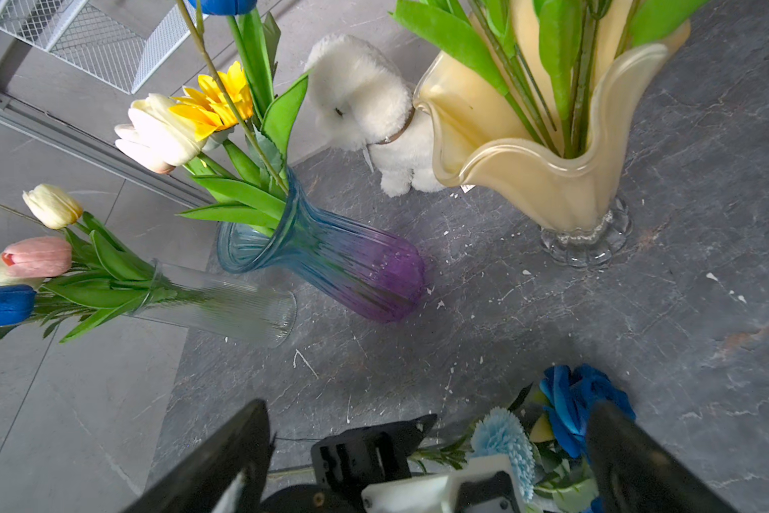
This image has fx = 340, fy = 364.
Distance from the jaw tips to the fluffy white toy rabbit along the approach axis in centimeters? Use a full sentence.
Projected onto the approach axis, the distance from the fingertips to the fluffy white toy rabbit comes to 29.6 centimeters.
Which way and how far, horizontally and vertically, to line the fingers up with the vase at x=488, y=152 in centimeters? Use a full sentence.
The lateral and vertical move bringing the gripper in line with the vase at x=488, y=152 is 2.7 centimeters right and 3.8 centimeters up.
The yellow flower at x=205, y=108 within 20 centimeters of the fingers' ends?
No
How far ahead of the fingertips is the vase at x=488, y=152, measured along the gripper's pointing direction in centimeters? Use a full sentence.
For the fingertips to be even with the vase at x=488, y=152, the arm must advance 11.4 centimeters.
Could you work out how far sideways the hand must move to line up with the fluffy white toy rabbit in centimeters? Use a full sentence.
For the fingers to line up with the fluffy white toy rabbit, the hand should shift 7.9 centimeters left.
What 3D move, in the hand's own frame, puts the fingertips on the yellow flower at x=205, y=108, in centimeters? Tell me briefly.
It's 16.7 centimeters left, 4.7 centimeters up and 18.8 centimeters forward.
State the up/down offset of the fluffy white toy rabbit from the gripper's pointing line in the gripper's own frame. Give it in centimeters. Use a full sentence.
Aligning the fingers with the fluffy white toy rabbit, as seen in the wrist camera, takes a vertical move of 4.3 centimeters up.
